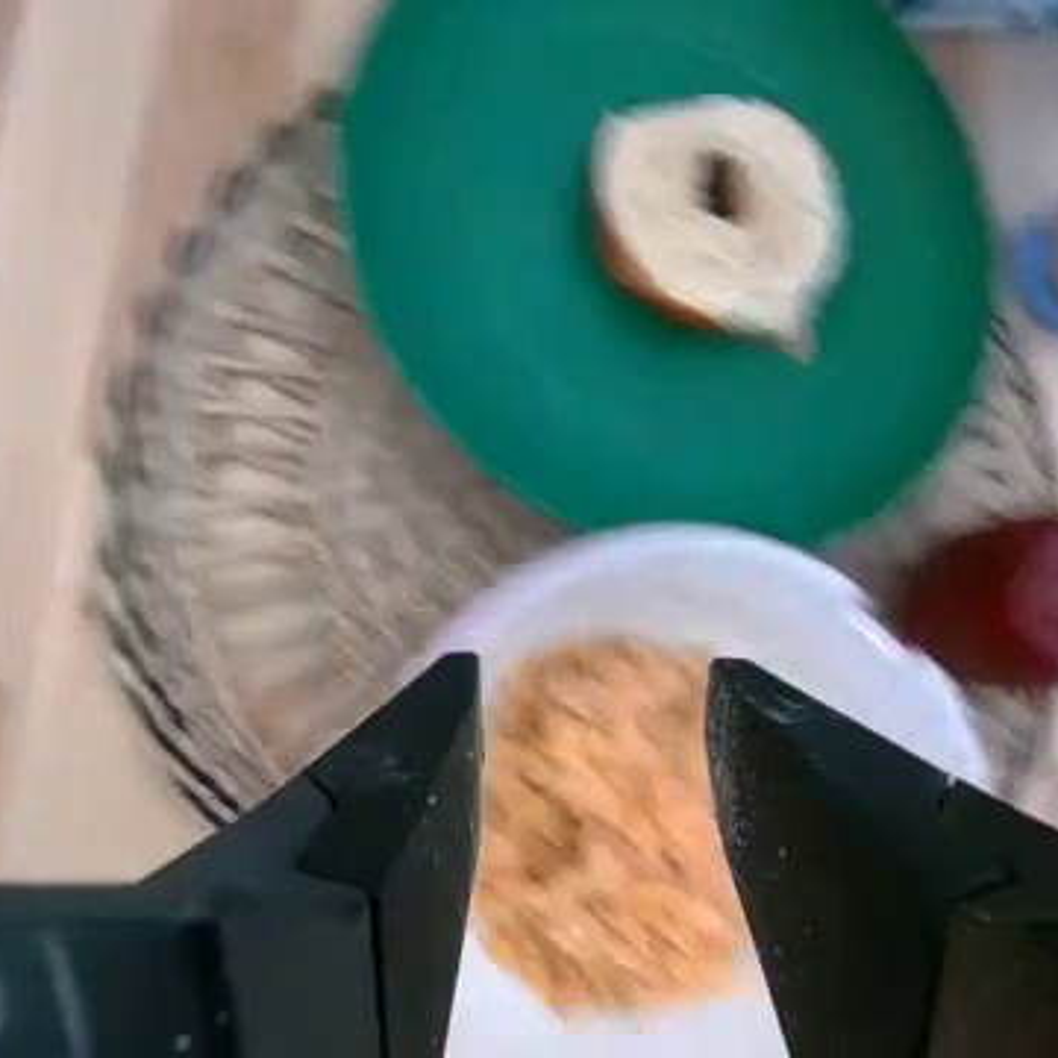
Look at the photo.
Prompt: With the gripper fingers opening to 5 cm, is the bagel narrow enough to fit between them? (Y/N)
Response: N

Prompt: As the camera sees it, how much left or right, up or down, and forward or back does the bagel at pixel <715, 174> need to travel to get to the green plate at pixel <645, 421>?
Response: left: 2.6 cm; down: 9.0 cm; forward: 0.1 cm

